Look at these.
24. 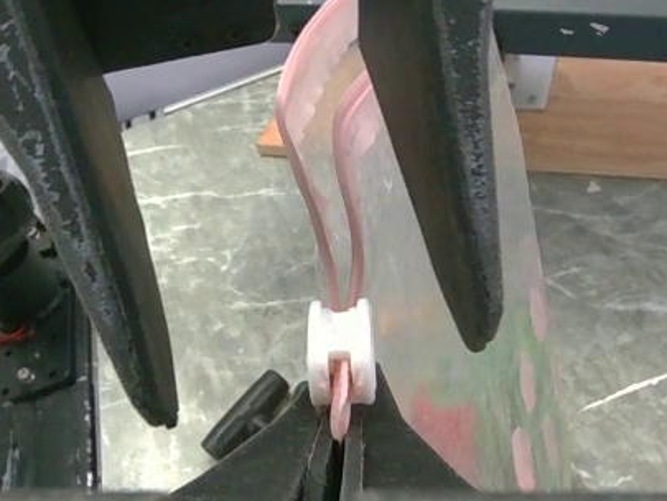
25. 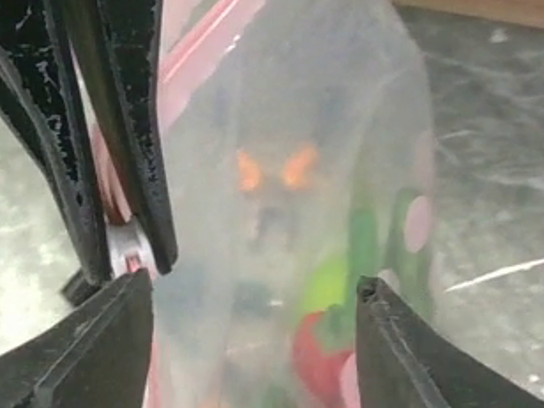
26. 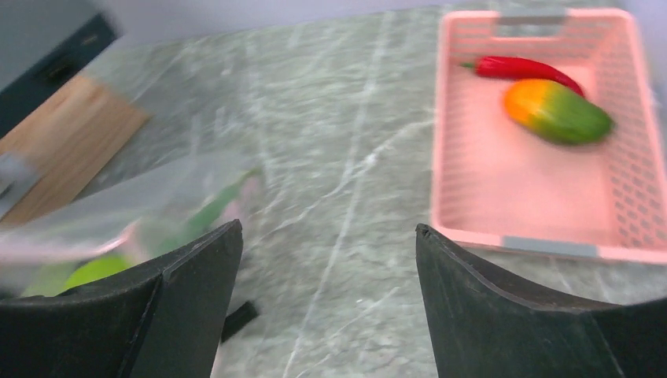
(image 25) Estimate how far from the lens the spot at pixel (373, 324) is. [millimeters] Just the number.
119
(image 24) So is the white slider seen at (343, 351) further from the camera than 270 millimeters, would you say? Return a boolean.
False
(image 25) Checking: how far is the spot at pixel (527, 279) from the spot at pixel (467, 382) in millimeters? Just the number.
419
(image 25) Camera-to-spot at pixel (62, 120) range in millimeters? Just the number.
150
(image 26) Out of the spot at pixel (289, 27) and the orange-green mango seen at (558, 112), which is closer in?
orange-green mango seen at (558, 112)
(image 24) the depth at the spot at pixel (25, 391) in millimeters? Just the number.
579
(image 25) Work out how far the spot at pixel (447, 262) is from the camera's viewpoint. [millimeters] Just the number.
501
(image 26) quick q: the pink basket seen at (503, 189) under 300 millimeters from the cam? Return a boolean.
False
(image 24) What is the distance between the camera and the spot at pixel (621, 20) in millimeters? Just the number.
349
